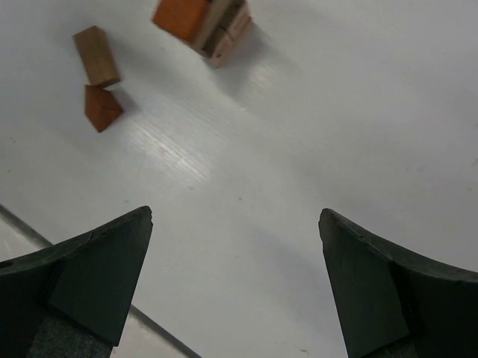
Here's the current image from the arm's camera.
- I need to center on the reddish-brown block at 180,18. Shift left or right?
- left
- How far ahead of your fingertips is the reddish-brown block at 180,18, counting only the way the gripper faces?
- approximately 125 mm
